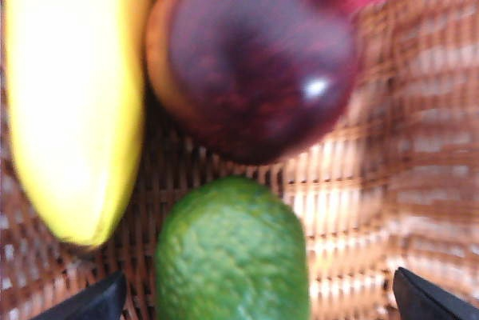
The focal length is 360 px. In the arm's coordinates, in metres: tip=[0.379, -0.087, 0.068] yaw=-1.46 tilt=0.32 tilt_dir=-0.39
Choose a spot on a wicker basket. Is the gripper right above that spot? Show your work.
Wicker basket: at (414, 160)
Where the gripper would land: (264, 279)
Offset right in the image ~ 0.066 m
Offset up in the image ~ 0.040 m
Image right, in the arm's axes = (cos(yaw), sin(yaw)) = (cos(-1.46), sin(-1.46)) = (0.111, -0.994)
Image up, in the arm's axes = (-sin(yaw), cos(yaw)) = (0.994, 0.111)
Move = offset right * image right + offset up * image up = 0.066 * (0.111, -0.994) + 0.040 * (0.994, 0.111) = (0.047, -0.061) m
New position = tip + move = (0.379, -0.087) + (0.047, -0.061) = (0.426, -0.148) m
Length of the move = sqrt(0.047**2 + (-0.061)**2) = 0.077 m
Lined up (within 0.02 m)? 0.077 >= 0.02, so no
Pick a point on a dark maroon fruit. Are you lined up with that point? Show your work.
Dark maroon fruit: at (255, 71)
Where the gripper would land: (264, 279)
Offset right in the image ~ -0.006 m
Offset up in the image ~ 0.063 m
Image right, in the arm's axes = (cos(yaw), sin(yaw)) = (cos(-1.46), sin(-1.46)) = (0.111, -0.994)
Image up, in the arm's axes = (-sin(yaw), cos(yaw)) = (0.994, 0.111)
Move = offset right * image right + offset up * image up = -0.006 * (0.111, -0.994) + 0.063 * (0.994, 0.111) = (0.062, 0.013) m
New position = tip + move = (0.379, -0.087) + (0.062, 0.013) = (0.441, -0.074) m
Length of the move = sqrt(0.062**2 + 0.013**2) = 0.063 m
Lined up (within 0.02 m)? 0.063 >= 0.02, so no
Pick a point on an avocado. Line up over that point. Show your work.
Avocado: at (231, 288)
Where the gripper would land: (264, 279)
Offset right in the image ~ -0.013 m
Offset up in the image ~ 0.004 m
Image right, in the arm's axes = (cos(yaw), sin(yaw)) = (cos(-1.46), sin(-1.46)) = (0.111, -0.994)
Image up, in the arm's axes = (-sin(yaw), cos(yaw)) = (0.994, 0.111)
Move = offset right * image right + offset up * image up = -0.013 * (0.111, -0.994) + 0.004 * (0.994, 0.111) = (0.003, 0.013) m
New position = tip + move = (0.379, -0.087) + (0.003, 0.013) = (0.382, -0.074) m
Length of the move = sqrt(0.003**2 + 0.013**2) = 0.013 m
Lined up before moving (within 0.02 m)? 0.013 < 0.02, so yes
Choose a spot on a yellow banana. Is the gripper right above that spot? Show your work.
Yellow banana: at (76, 120)
Where the gripper would land: (264, 279)
Offset right in the image ~ -0.057 m
Offset up in the image ~ 0.053 m
Image right, in the arm's axes = (cos(yaw), sin(yaw)) = (cos(-1.46), sin(-1.46)) = (0.111, -0.994)
Image up, in the arm's axes = (-sin(yaw), cos(yaw)) = (0.994, 0.111)
Move = offset right * image right + offset up * image up = -0.057 * (0.111, -0.994) + 0.053 * (0.994, 0.111) = (0.046, 0.063) m
New position = tip + move = (0.379, -0.087) + (0.046, 0.063) = (0.425, -0.024) m
Length of the move = sqrt(0.046**2 + 0.063**2) = 0.078 m
Lined up (within 0.02 m)? 0.078 >= 0.02, so no
